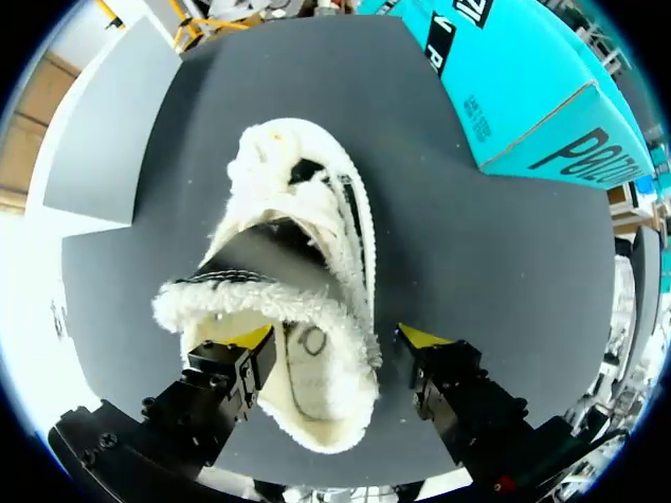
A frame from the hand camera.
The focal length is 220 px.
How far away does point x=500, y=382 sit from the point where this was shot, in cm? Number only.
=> 16.3
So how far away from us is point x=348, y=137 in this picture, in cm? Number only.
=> 18.4
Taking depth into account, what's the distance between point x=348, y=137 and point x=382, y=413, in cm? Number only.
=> 26.0
